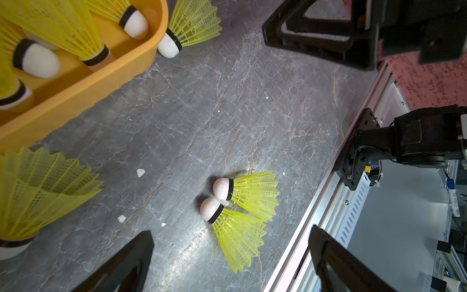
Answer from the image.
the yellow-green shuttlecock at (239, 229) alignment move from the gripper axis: right: 0.9 centimeters, then down: 8.1 centimeters
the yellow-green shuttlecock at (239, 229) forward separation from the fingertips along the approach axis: 6.7 centimeters
